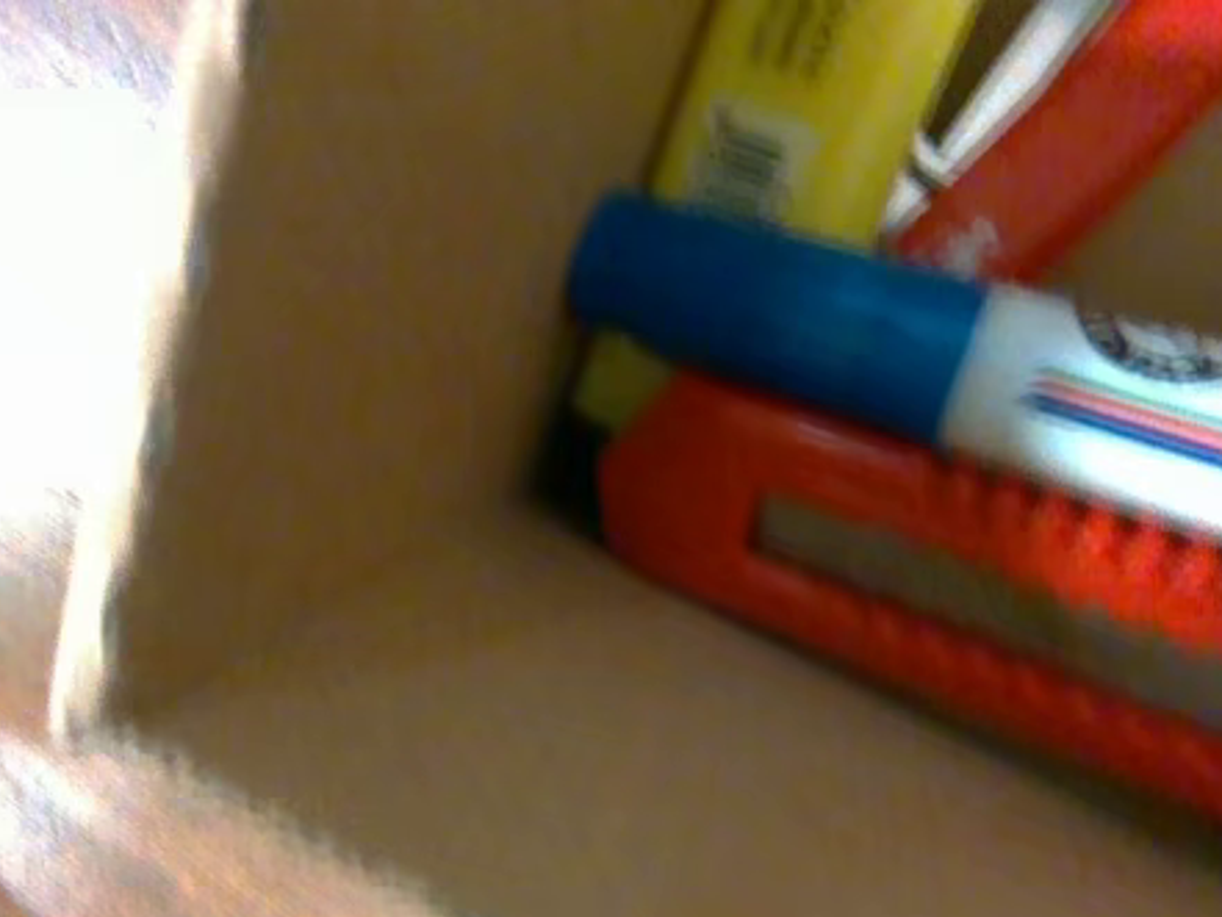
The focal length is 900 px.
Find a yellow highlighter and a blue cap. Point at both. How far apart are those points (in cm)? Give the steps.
Yellow highlighter: pixel (802, 167), depth ≈ 9.5 cm
Blue cap: pixel (771, 308), depth ≈ 8.4 cm
Difference in the image plane ≈ 1.8 cm
Depth difference = 9.5 - 8.4 = 1.1 cm
Straight-line distance = √(difference in the image plane² + depth difference²) = √(1.8² + 1.1²) = 2.1 cm
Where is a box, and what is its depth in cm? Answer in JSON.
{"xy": [649, 793], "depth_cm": 6.7}
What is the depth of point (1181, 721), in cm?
8.0
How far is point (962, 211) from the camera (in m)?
0.10
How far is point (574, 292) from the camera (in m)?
0.09
